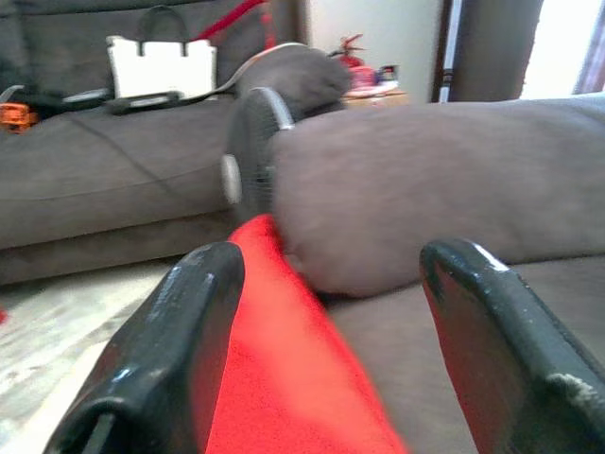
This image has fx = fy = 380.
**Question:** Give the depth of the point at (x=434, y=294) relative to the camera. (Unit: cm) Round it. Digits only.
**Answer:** 10

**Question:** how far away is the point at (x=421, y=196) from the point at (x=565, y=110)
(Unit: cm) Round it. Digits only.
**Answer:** 29

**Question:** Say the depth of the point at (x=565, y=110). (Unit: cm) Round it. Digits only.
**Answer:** 51

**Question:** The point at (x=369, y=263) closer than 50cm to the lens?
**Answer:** Yes.

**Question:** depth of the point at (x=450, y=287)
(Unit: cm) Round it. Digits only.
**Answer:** 9

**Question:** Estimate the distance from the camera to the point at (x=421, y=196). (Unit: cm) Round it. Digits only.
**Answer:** 40

